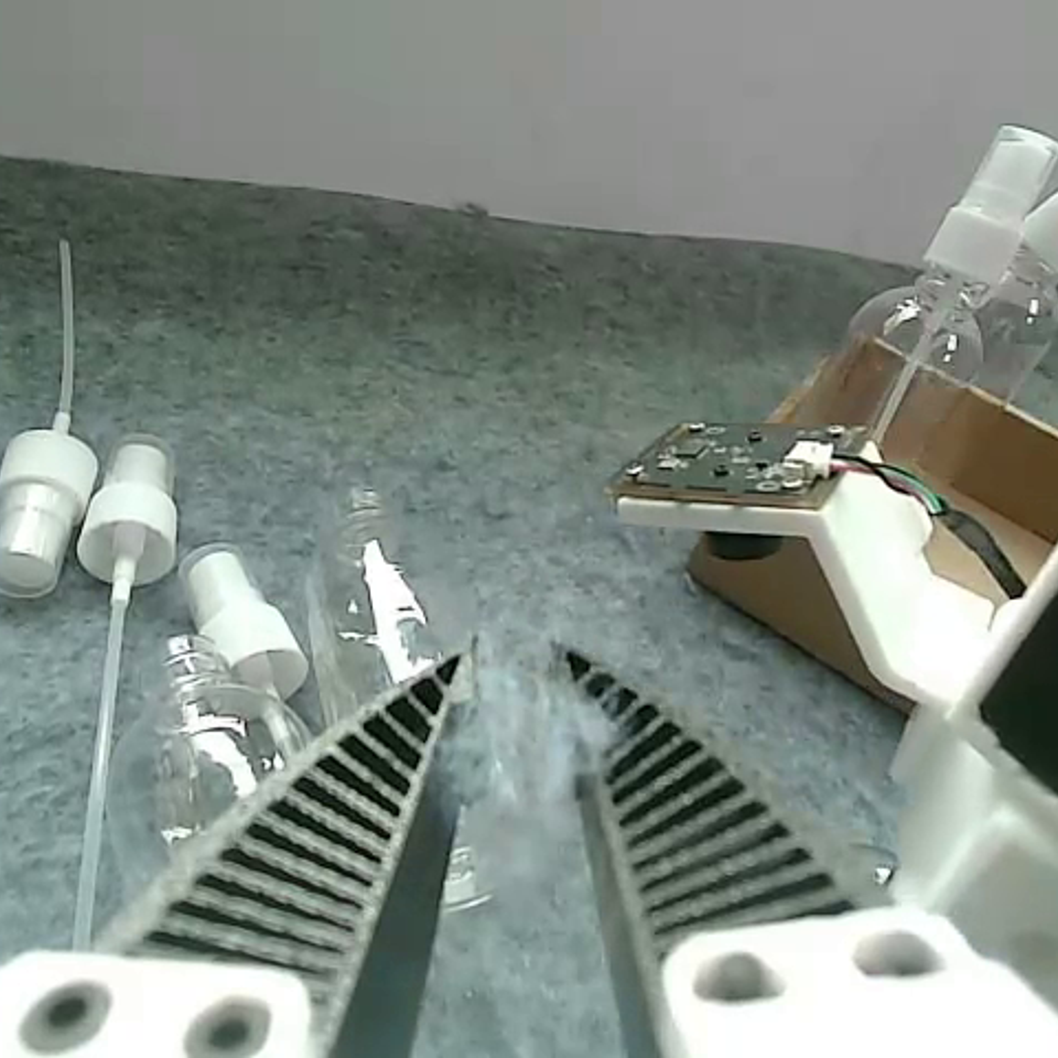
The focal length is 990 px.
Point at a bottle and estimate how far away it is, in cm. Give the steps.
Location: (201, 750)
Edge pixels: (110, 820), (244, 686)
Size in the image = sqrt((244 - 110)**2 + (820 - 686)**2) = 190 px
True size ~ 4.1 cm
Depth = focal length * true size / size in the image = 990 * 4.1 / 190 = 21.4 cm
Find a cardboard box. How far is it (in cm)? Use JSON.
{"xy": [1012, 472], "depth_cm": 39.8}
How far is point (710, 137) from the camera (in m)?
0.49
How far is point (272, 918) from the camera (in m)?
0.09
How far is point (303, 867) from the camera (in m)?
0.09
